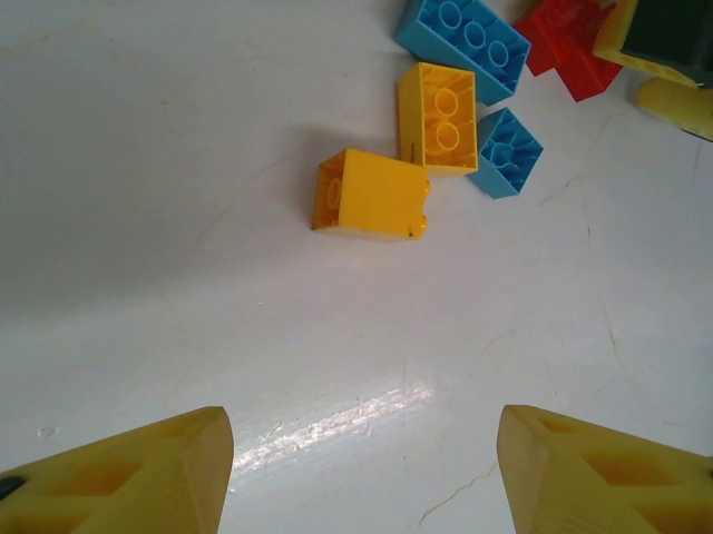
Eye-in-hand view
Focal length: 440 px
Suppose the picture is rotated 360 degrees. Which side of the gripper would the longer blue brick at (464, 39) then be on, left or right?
right
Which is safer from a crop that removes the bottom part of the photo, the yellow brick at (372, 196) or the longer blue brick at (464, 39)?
the longer blue brick
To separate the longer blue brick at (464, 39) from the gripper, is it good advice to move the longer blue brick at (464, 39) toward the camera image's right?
yes
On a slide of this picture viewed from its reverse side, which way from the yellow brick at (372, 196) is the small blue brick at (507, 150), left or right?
left
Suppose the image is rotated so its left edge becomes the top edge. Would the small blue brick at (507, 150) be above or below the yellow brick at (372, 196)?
below
